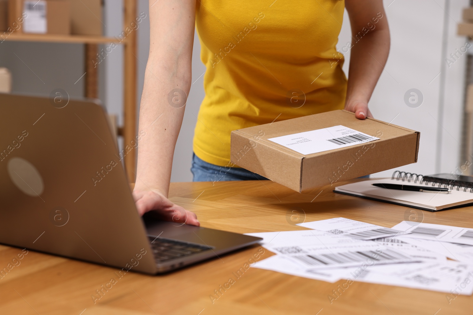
Operator: Give the true size of the white shipping label at x=323, y=140 along its longest axis.
Robot: 6.8 inches.
Operator: Which would the camera see as farther away: the cardboard box at x=322, y=161 or the blue jeans?
Robot: The blue jeans.
Operator: Along whichever side is longest, how long is the black pen?
Robot: 5.3 inches.
